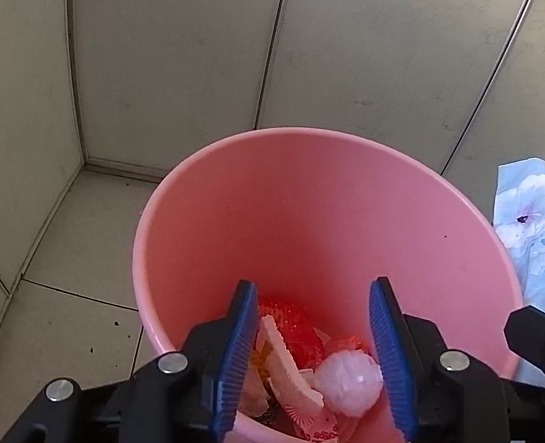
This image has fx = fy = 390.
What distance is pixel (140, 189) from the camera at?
It's about 33 in away.
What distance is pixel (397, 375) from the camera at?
It's about 3 in away.
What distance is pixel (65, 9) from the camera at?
It's about 21 in away.
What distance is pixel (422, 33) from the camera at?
It's about 21 in away.
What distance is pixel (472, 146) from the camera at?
It's about 27 in away.
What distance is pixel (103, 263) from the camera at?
It's about 27 in away.
